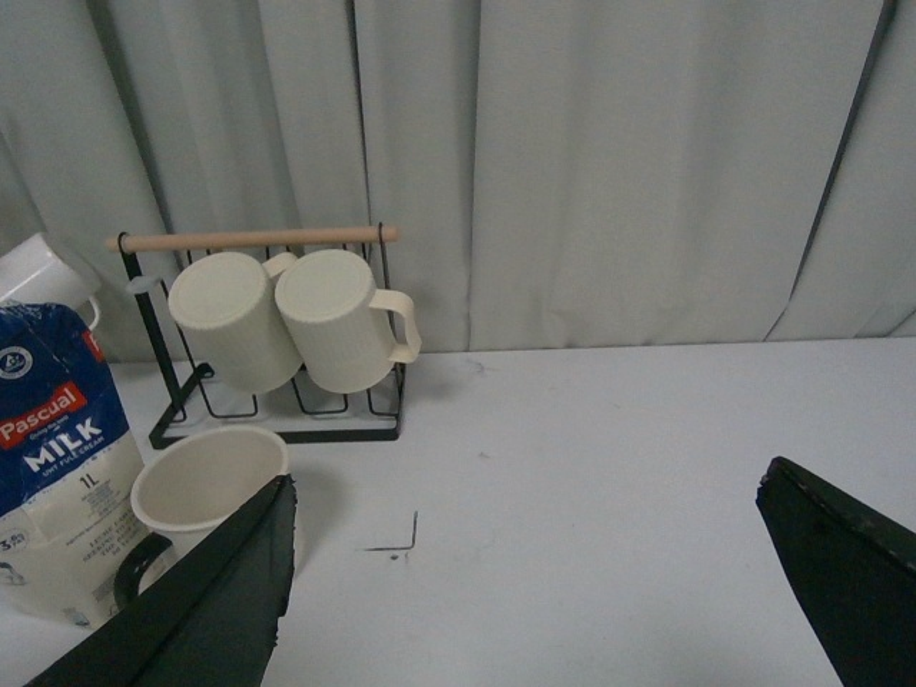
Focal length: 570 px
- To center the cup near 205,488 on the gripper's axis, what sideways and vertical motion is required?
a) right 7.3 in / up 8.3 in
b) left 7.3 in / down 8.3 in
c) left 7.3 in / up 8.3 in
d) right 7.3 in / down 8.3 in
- b) left 7.3 in / down 8.3 in
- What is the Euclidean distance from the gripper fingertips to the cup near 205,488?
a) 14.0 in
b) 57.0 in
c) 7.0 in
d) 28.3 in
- a) 14.0 in
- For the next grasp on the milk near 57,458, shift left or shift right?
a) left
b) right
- a) left
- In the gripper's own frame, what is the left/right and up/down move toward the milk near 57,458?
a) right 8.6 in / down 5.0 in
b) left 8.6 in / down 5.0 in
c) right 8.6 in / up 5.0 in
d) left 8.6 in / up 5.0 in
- b) left 8.6 in / down 5.0 in
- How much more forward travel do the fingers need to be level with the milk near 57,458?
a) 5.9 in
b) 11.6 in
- a) 5.9 in
